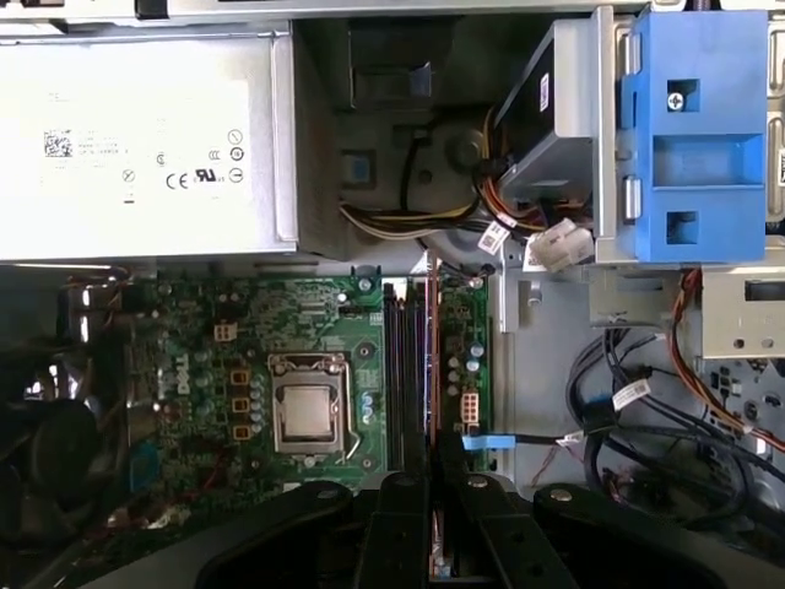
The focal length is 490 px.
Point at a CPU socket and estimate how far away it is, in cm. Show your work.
Location: (309, 381)
Endpoints: (308, 353), (310, 454)
Size in the image = √((310 - 308)² + (454 - 353)²) = 101 px
Physical size ≈ 6.6 cm
Distance from the camera = focal length · physical size / size in the image = 490 · 6.6 / 101 = 32.0 cm
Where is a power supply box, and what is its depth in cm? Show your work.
Location: (153, 141)
Endpoints: (171, 29), (173, 255)
Size in the image = √((173 - 171)² + (255 - 29)²) = 226 px
Physical size ≈ 7.9 cm
Distance from the camera = focal length · physical size / size in the image = 490 · 7.9 / 226 = 17.1 cm
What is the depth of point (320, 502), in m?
0.103
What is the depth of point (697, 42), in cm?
15.7
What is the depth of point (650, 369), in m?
0.332
